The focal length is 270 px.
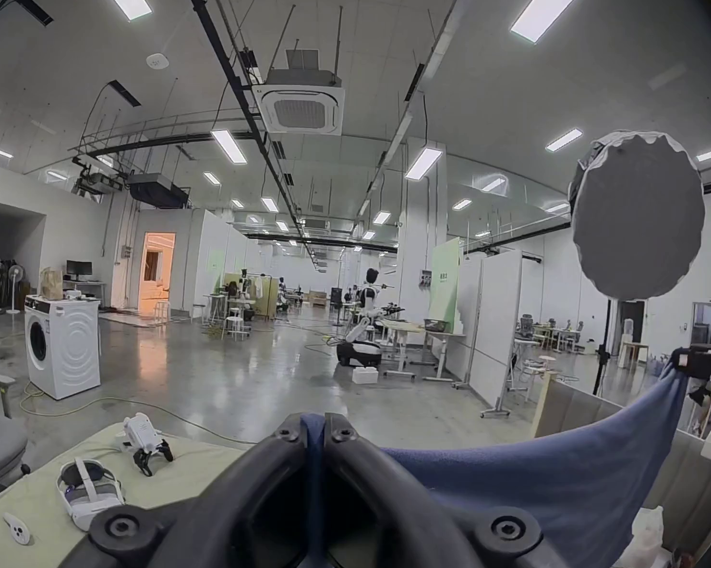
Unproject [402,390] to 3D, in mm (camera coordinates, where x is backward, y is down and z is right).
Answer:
(-3259, 1338, 617)

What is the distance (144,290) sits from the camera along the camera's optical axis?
5.74 m

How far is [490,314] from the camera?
3.13 meters

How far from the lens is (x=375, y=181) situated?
274.76 inches

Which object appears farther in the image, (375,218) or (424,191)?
(375,218)

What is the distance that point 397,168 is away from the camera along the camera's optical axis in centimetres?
676.1

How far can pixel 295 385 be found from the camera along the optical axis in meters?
3.00

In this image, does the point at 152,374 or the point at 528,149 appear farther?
the point at 528,149

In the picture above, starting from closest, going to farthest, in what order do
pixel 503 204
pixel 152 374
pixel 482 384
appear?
1. pixel 152 374
2. pixel 482 384
3. pixel 503 204

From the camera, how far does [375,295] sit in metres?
4.22

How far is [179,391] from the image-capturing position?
2185mm

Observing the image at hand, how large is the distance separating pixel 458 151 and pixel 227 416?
7435 millimetres

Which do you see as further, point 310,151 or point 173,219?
point 310,151

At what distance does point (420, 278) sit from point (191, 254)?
18.520 feet

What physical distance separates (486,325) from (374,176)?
5.64m

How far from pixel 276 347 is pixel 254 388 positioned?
2052 mm

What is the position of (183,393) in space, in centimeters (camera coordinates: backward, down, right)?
(-215.9, 107.7, -167.0)

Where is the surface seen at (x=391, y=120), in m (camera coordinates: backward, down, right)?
(-5.453, -3.670, 0.911)

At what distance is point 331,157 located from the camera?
7.14m

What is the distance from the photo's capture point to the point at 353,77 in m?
4.24

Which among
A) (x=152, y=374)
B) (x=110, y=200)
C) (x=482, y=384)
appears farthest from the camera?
(x=110, y=200)

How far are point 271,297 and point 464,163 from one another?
6.42 meters

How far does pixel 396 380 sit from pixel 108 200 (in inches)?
323.00
